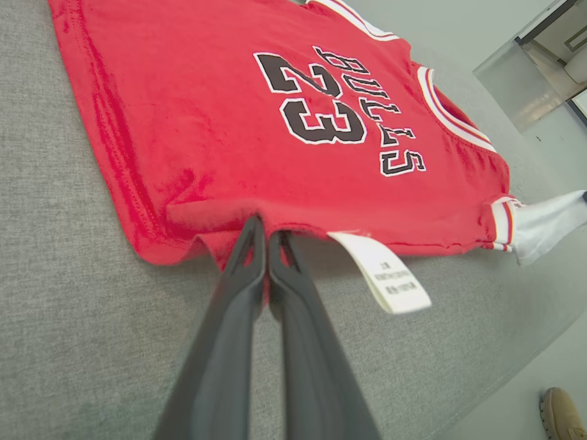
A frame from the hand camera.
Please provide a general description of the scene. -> A red sleeveless jersey with black and white lettering is spread out on a grey, fabric-like surface. Dark gripper fingers extend from the bottom of the view to the edge of the jersey, near a white tag. A pale floor is visible beyond the surface, with a tan shoe at the lower right.
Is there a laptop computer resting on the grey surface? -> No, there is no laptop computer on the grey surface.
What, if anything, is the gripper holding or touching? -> The edge of a red jersey.
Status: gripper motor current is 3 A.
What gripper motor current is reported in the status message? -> The reported gripper motor current is 3 A.
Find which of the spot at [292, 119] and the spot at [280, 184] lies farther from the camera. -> the spot at [292, 119]
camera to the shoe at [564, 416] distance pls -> Looks like 0.955 meters.
